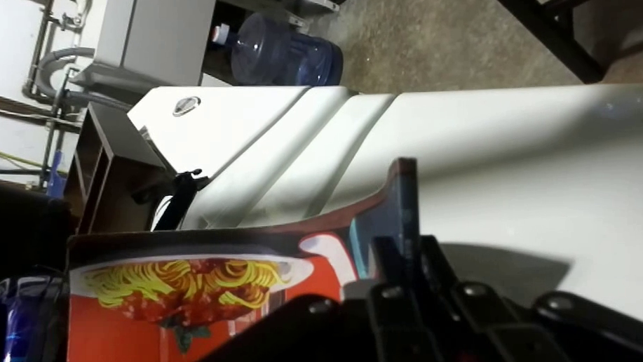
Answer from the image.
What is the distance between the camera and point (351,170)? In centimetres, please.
Approximately 33.3 cm.
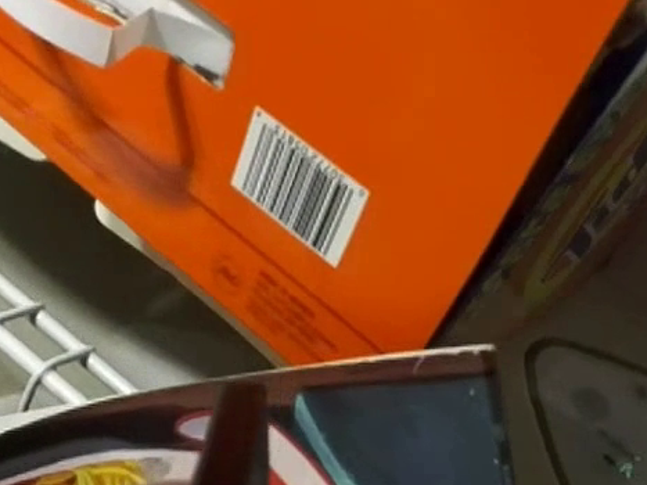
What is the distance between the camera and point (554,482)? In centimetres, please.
Approximately 46.1 cm.
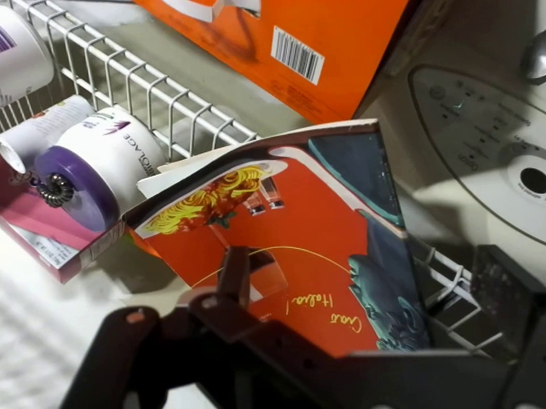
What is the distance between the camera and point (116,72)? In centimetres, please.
Approximately 40.2 cm.
